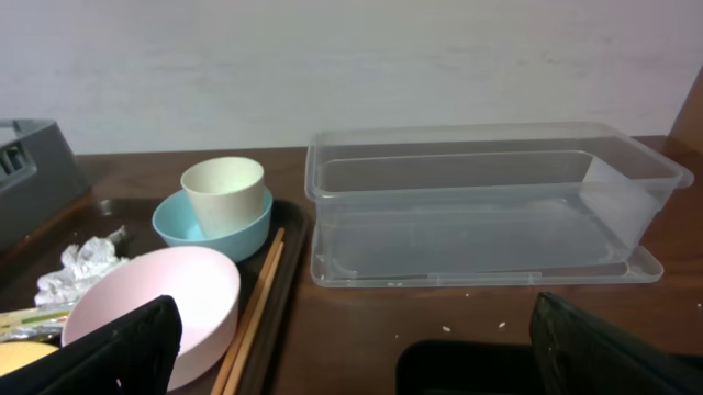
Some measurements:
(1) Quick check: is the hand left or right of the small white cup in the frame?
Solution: right
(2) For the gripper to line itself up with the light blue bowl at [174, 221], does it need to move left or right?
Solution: left
